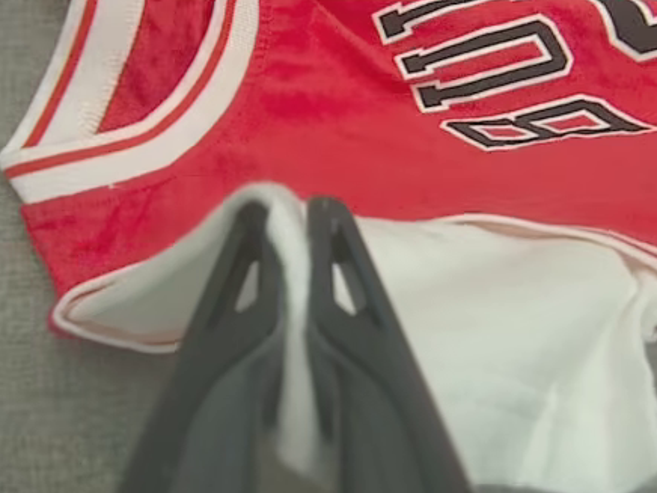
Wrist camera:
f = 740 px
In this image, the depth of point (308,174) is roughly 23.3 centimeters.
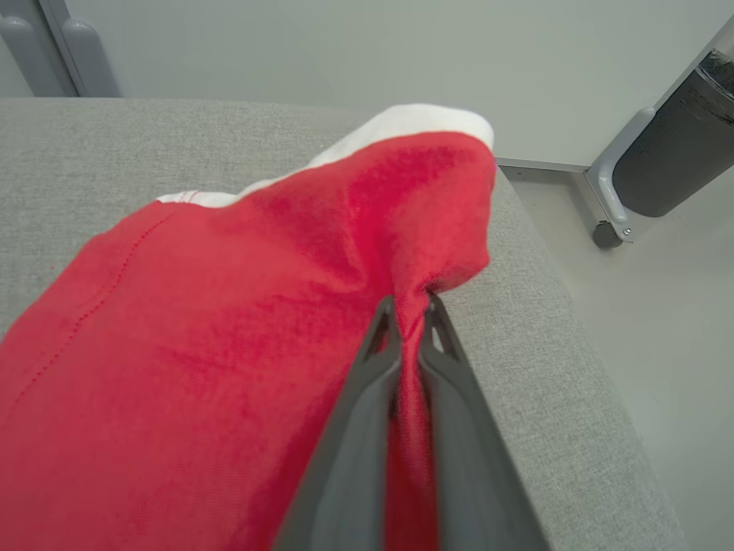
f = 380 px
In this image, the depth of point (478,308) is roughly 23.3 centimeters.
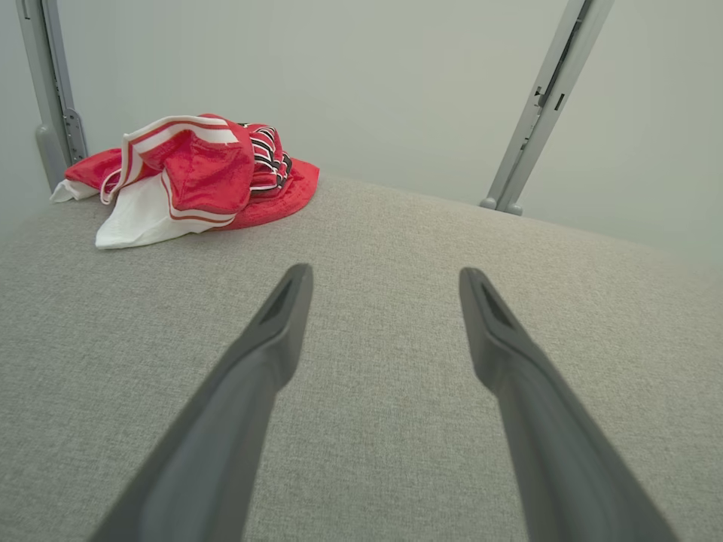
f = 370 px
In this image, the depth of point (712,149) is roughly 76.9 centimeters.
